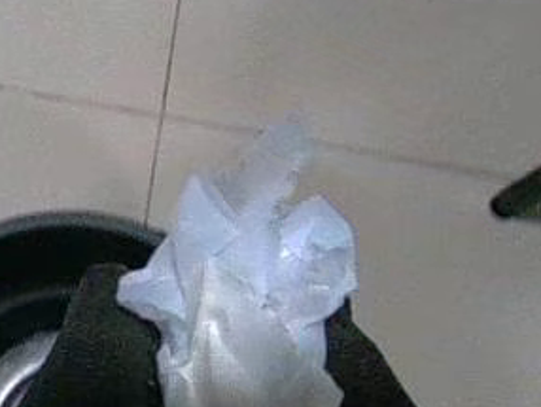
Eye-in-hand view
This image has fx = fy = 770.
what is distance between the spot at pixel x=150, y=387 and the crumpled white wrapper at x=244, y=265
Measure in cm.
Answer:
1.7 cm
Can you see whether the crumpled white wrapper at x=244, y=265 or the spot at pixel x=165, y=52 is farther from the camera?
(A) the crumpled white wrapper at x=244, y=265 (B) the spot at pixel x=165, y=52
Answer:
(B) the spot at pixel x=165, y=52
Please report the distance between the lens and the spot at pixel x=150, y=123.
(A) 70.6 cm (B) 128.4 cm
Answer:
(A) 70.6 cm
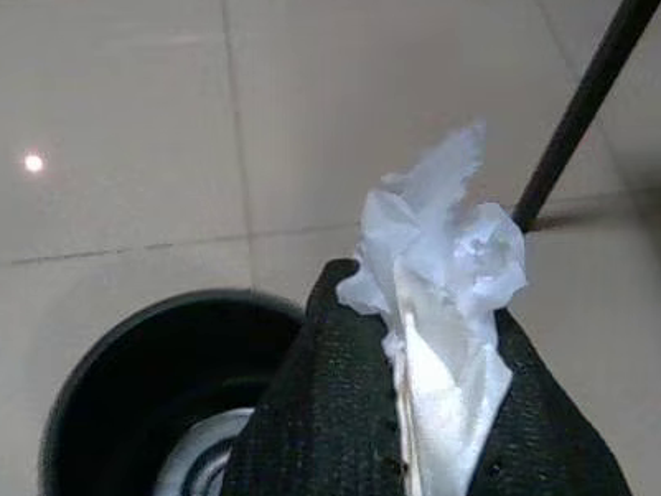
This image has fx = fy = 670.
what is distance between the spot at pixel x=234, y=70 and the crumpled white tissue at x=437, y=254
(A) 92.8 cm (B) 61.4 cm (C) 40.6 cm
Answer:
(A) 92.8 cm
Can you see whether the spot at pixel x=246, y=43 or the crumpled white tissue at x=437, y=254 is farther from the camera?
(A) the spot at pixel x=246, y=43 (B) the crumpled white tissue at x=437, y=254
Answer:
(A) the spot at pixel x=246, y=43
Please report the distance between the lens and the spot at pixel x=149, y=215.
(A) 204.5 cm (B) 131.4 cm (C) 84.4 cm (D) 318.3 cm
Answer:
(C) 84.4 cm
